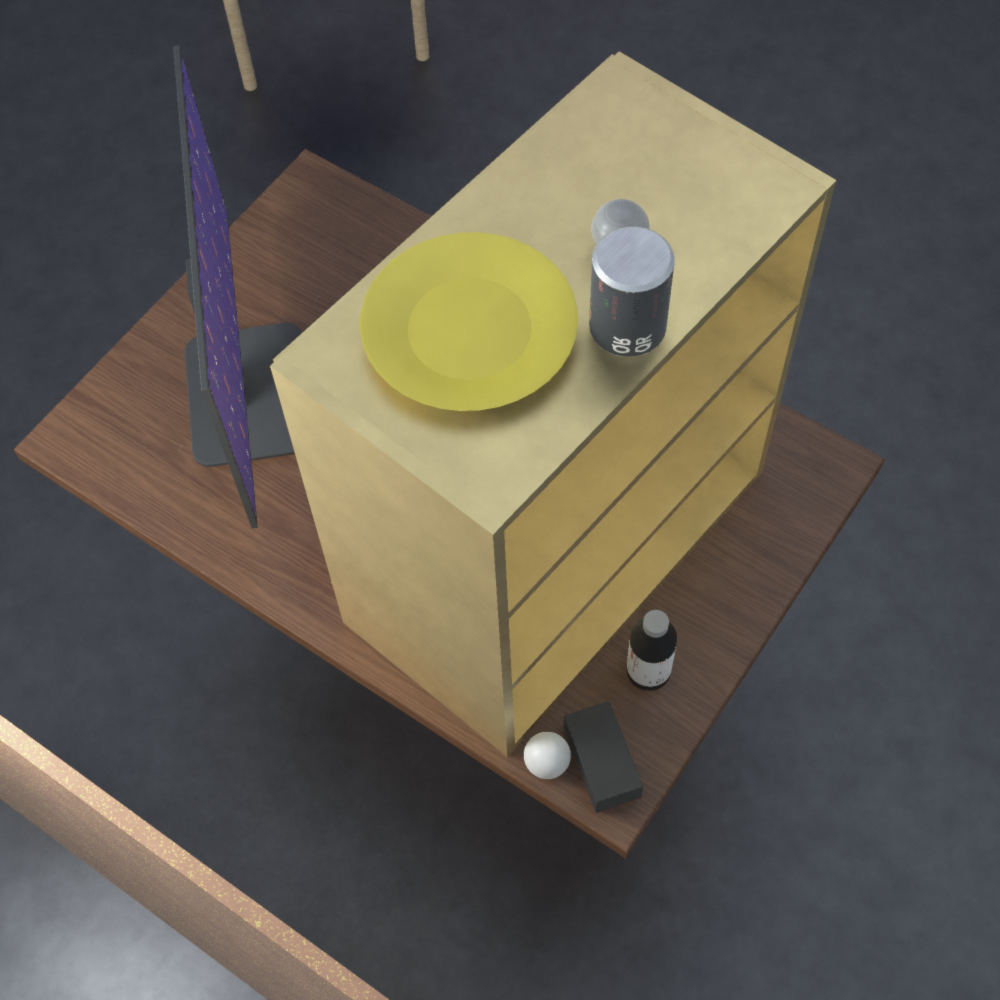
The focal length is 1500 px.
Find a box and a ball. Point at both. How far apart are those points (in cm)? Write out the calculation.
Box: at (602, 756), depth ≈ 180.8 cm
Ball: at (547, 755), depth ≈ 179.9 cm
Difference across the image ≈ 6.7 cm
Depth difference = 180.8 - 179.9 = 0.9 cm
Distance = sqrt(difference across the image^2 + depth difference^2) = sqrt(6.7^2 + 0.9^2) = 6.8 cm
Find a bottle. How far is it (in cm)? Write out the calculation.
Location: (651, 651)
Edge pixels: (629, 647), (674, 653)
Size in the image = sqrt((674 - 629)^2 + (653 - 647)^2) = 45 px
Actual size ≈ 5.4 cm
Distance = focal length * actual size / size in the image = 1500 * 5.4 / 45 = 180.0 cm
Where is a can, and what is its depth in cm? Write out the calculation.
Location: (630, 291)
Edge pixels: (626, 356), (635, 227)
Size in the image = sqrt((635 - 626)^2 + (356 - 227)^2) = 129 px
Actual size ≈ 12.4 cm
Distance = focal length * actual size / size in the image = 1500 * 12.4 / 129 = 144.2 cm
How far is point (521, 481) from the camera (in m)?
1.363
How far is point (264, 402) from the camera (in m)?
2.107
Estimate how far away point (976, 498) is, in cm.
271.8
